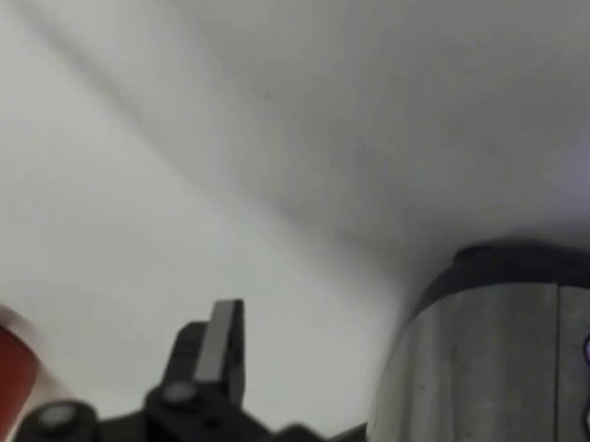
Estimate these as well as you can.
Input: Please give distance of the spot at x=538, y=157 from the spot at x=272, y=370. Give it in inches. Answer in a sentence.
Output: The spot at x=538, y=157 and the spot at x=272, y=370 sit about 6.1 inches from each other.
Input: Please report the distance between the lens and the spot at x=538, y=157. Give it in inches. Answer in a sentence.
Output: The image puts the spot at x=538, y=157 at a depth of 6.8 inches.
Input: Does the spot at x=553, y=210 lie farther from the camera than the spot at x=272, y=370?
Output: nope
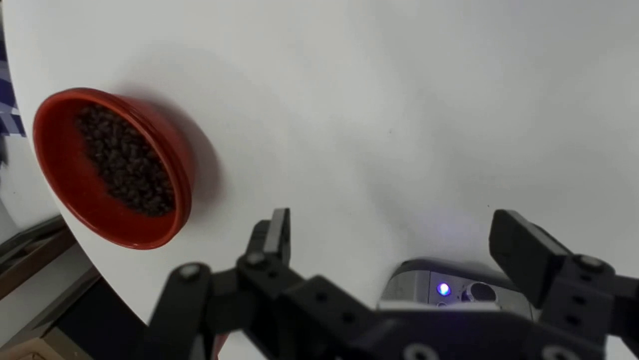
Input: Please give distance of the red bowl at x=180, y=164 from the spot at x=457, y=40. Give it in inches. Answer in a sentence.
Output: The red bowl at x=180, y=164 and the spot at x=457, y=40 sit about 10.0 inches from each other.
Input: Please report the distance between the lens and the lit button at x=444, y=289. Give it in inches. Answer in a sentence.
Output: The image puts the lit button at x=444, y=289 at a depth of 12.6 inches.
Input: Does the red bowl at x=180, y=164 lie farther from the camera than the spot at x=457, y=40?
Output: yep
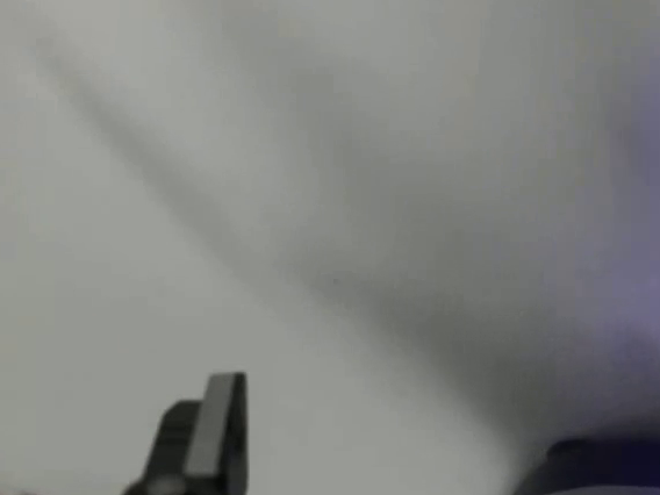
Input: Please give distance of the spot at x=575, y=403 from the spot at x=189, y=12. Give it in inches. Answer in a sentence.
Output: The spot at x=575, y=403 and the spot at x=189, y=12 sit about 5.1 inches from each other.
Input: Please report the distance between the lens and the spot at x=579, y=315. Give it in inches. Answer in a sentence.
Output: The image puts the spot at x=579, y=315 at a depth of 7.7 inches.
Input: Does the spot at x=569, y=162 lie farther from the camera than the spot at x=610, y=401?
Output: nope
